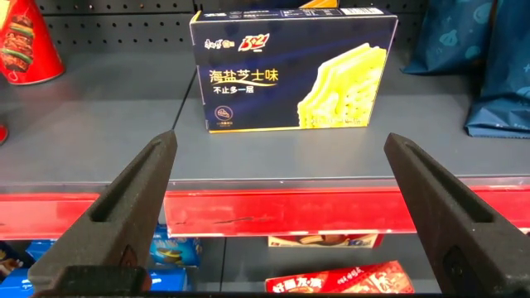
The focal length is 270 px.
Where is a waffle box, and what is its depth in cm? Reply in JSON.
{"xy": [291, 62], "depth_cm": 23.9}
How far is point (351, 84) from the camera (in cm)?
25.2
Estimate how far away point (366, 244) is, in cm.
62.0
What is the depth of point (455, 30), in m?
0.33
